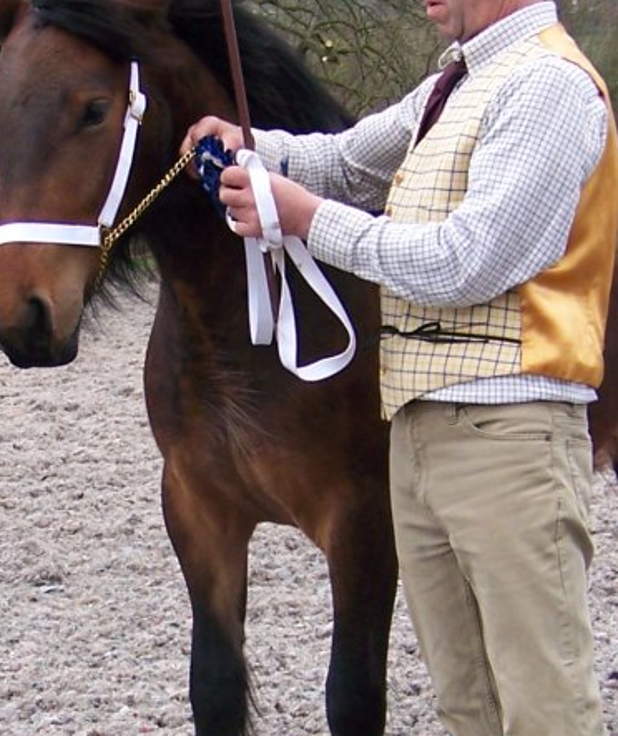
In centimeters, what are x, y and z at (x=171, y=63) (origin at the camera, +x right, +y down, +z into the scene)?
(-25, -55, 305)

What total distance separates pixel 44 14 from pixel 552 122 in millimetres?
968

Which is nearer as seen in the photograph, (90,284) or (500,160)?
(500,160)

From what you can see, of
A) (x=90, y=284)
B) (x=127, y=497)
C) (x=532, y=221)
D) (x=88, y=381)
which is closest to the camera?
(x=532, y=221)

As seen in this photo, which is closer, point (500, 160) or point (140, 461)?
point (500, 160)

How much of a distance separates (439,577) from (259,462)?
21.1 inches

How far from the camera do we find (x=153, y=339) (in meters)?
3.32

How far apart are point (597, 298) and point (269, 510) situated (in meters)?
0.94

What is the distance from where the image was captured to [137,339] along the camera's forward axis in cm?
980

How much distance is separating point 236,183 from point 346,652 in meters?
1.00

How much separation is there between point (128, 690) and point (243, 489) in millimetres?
1590

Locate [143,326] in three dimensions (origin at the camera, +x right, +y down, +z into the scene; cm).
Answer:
(-103, -25, 1024)

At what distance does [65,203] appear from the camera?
2.78 metres

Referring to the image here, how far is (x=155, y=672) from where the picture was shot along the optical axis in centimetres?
477

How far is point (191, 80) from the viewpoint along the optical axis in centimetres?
309

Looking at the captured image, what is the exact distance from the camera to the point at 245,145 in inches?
114

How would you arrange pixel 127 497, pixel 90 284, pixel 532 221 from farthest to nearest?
pixel 127 497, pixel 90 284, pixel 532 221

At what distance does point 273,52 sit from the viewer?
3207mm

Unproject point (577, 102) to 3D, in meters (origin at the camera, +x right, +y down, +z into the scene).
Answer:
(0.40, -0.40, 2.46)

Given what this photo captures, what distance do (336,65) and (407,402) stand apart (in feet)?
43.4

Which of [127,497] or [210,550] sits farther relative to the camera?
[127,497]

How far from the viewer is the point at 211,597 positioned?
132 inches

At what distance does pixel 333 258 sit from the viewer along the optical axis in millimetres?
2579
